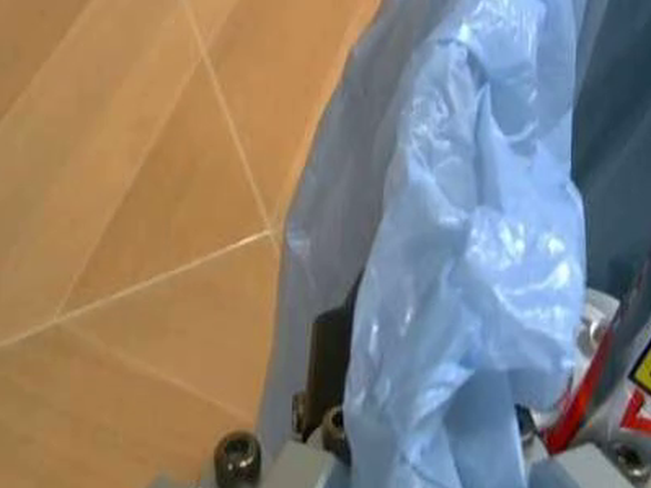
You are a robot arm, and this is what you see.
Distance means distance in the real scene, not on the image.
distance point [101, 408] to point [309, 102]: 0.343 m
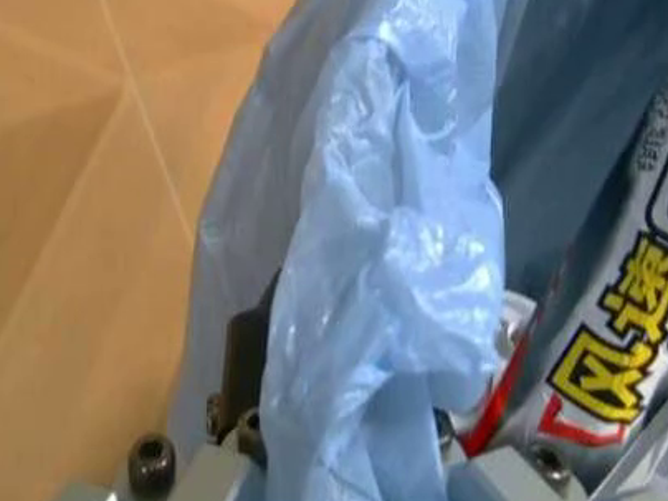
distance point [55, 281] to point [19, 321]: 0.039 m
